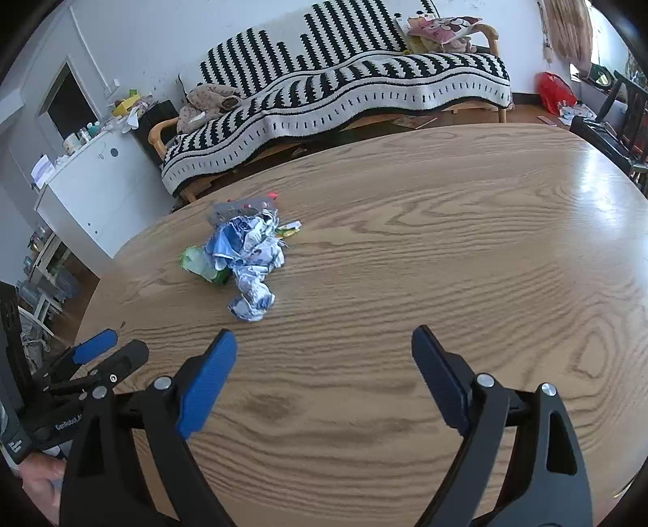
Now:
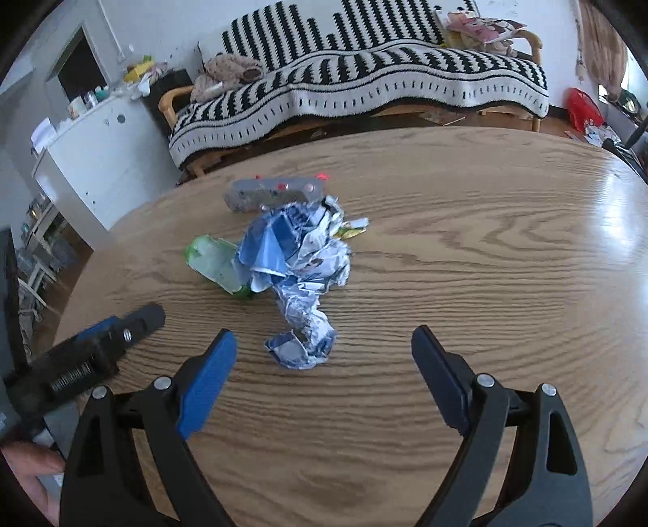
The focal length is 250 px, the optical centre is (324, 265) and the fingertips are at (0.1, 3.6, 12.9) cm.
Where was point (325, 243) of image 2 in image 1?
[262, 239]
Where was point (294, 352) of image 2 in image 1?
[243, 308]
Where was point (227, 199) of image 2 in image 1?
[209, 219]
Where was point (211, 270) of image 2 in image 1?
[199, 269]
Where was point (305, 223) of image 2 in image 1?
[246, 227]
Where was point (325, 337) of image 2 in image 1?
[263, 297]
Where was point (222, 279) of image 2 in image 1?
[206, 273]
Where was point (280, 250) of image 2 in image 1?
[228, 243]
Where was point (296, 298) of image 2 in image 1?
[246, 275]
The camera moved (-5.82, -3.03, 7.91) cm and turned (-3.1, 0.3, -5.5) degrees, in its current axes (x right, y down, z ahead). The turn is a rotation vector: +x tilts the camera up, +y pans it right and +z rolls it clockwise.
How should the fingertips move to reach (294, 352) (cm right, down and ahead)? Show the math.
In image 1: (243, 308)
Lens distortion: small
Without the rotation = (243, 308) rotated by (3.1, -0.3, 5.5) degrees = (239, 286)
Parallax in y = 286 - 352 = -66 px
Pixels from centre = 286 - 265 = 21 px
Depth = (focal length * move down - pixels from centre * move ahead) / parallax = (250 * (-3.03) - 21 * 7.91) / (-66) = (-757.5 - 166.11) / (-66) = -923.61 / (-66) = 14.0 cm
Right of the camera ≈ -1.8 cm
Down from the camera ≈ 5.1 cm
Offset = (right, down, depth) - fingertips = (-1.8, 5.1, 14.0) - (0.1, 3.6, 12.9) = (-1.9, 1.5, 1.1) cm
Between the fingers? maybe
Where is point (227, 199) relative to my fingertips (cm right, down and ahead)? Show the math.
In image 1: (209, 219)
Lens distortion: too large to triangulate
Depth ≈ 25.7 cm
Right of the camera ≈ -10.8 cm
Down from the camera ≈ -7.4 cm
Offset = (right, down, depth) - fingertips = (-10.8, -7.4, 25.7) - (0.1, 3.6, 12.9) = (-10.9, -11.0, 12.8) cm
Between the fingers? no
